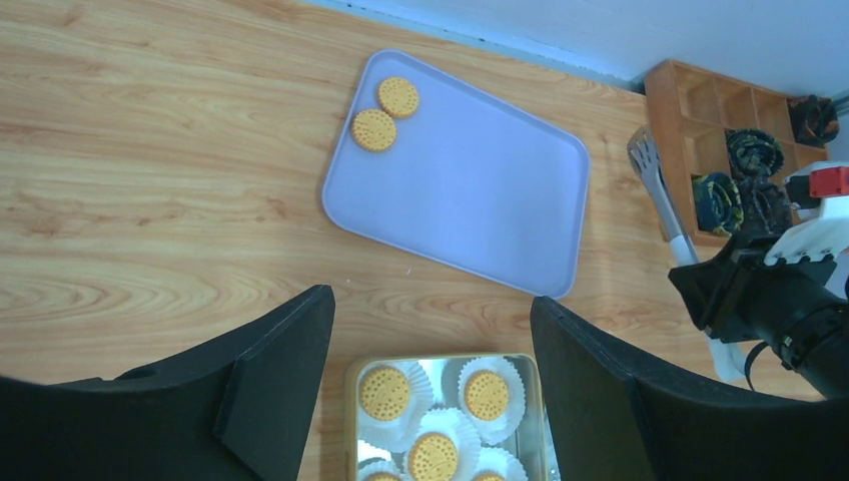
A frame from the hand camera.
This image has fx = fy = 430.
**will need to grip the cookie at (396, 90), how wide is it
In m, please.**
0.05 meters

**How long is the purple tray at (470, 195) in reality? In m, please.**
0.31 meters

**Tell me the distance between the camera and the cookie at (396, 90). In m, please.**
0.48 meters

